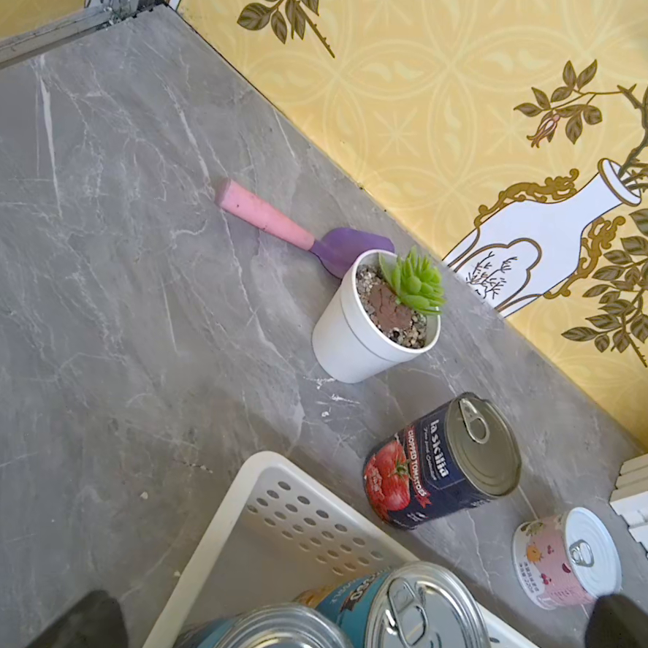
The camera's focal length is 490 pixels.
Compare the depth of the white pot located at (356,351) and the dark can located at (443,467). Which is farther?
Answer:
the white pot
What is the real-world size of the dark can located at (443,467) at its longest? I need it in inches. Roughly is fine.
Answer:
roughly 5 in
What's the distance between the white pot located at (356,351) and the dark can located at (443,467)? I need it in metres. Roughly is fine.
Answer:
roughly 0.11 m
